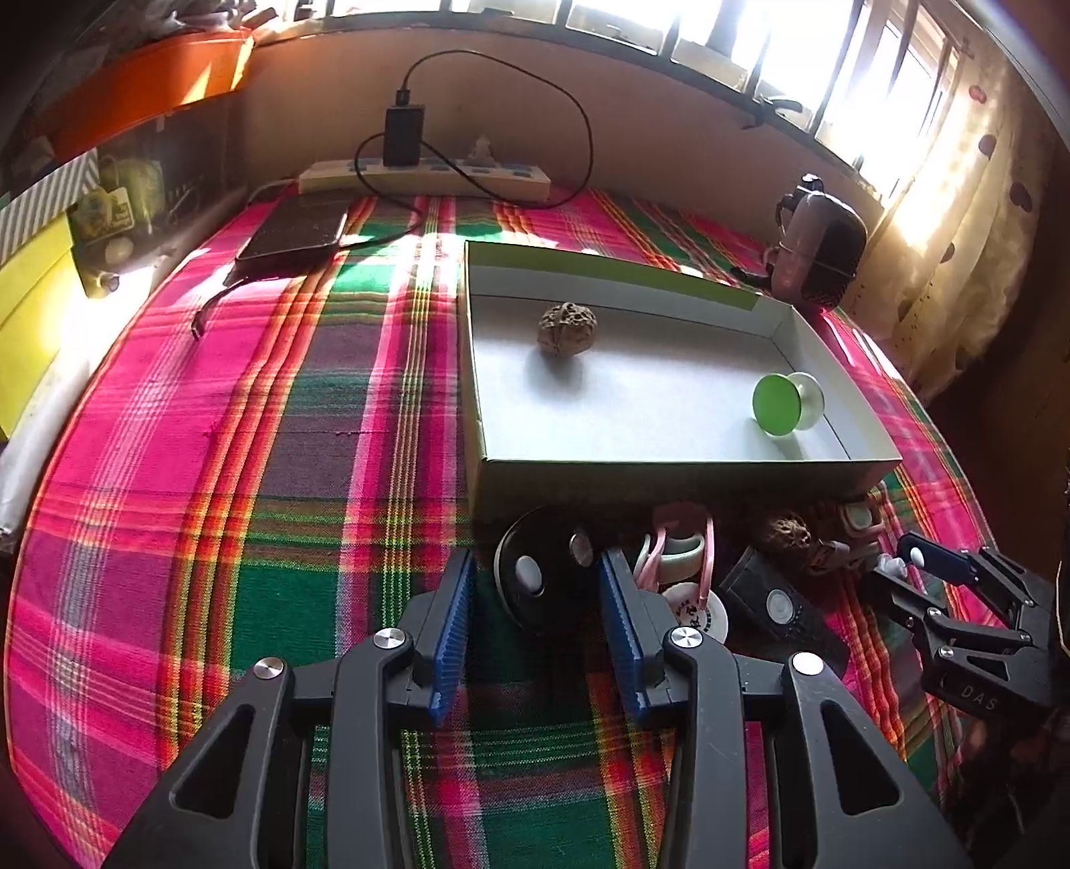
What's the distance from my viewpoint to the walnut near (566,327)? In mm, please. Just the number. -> 183
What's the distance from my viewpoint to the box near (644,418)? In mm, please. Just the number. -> 187
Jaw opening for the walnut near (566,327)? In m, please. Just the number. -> 0.027
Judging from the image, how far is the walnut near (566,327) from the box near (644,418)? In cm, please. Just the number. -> 5.5
